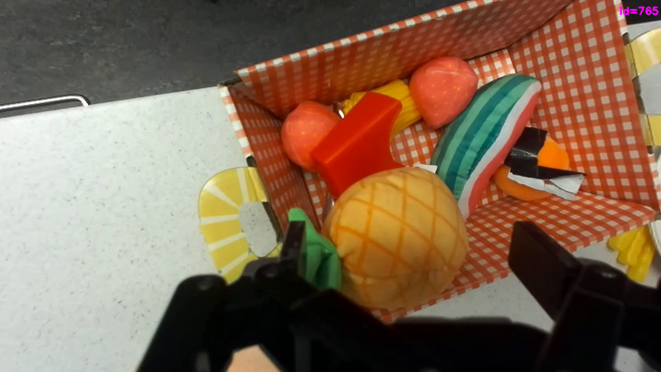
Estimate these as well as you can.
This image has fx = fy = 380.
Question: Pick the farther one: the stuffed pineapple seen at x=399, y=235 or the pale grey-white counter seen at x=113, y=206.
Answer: the pale grey-white counter

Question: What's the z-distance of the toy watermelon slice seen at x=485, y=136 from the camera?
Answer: 0.288m

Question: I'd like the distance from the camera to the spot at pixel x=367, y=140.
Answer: 0.262m

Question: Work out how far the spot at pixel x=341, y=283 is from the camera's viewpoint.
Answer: 0.225m

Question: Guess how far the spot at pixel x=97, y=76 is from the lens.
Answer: 1.105m

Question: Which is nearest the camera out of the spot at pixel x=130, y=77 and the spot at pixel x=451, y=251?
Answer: the spot at pixel x=451, y=251

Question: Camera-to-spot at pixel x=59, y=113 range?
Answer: 0.304m

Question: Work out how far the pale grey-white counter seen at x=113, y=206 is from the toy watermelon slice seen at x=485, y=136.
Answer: 0.305m

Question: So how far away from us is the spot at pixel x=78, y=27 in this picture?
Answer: 1.089m

